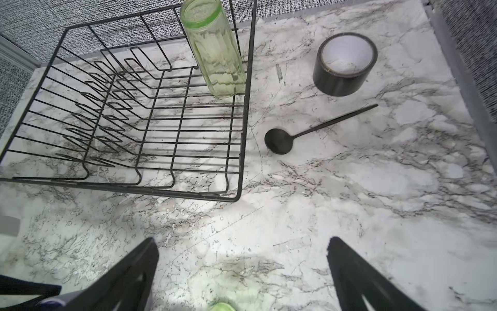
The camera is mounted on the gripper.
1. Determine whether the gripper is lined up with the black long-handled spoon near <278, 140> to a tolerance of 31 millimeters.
Nope
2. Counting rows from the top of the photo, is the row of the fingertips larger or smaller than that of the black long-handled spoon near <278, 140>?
Larger
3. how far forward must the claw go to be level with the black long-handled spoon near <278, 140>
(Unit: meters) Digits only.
0.229
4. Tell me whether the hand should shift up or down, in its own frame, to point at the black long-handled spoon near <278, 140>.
down
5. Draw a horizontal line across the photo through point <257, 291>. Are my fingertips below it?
Nope
